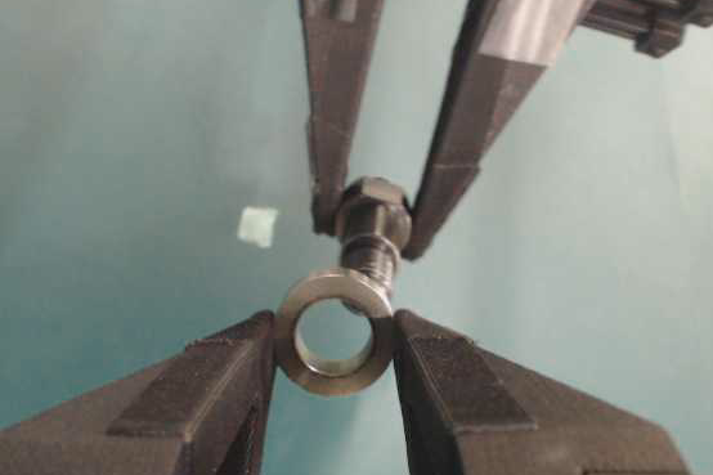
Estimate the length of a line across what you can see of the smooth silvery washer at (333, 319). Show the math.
Real size ≈ 2.5 cm
Endpoints: (333, 268), (333, 394)
Size in pixels = 394 − 268 = 126 px
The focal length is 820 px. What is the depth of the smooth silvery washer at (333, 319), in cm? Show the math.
Depth = focal length × real size ÷ size in pixels = 820 × 2.5 ÷ 126 = 16.3 cm
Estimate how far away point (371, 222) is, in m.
0.151
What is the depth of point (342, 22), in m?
0.145
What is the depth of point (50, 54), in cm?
25.6
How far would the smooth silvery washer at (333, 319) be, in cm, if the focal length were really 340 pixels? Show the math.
Depth = focal length × real size ÷ size in pixels = 340 × 2.5 ÷ 126 = 6.7 cm
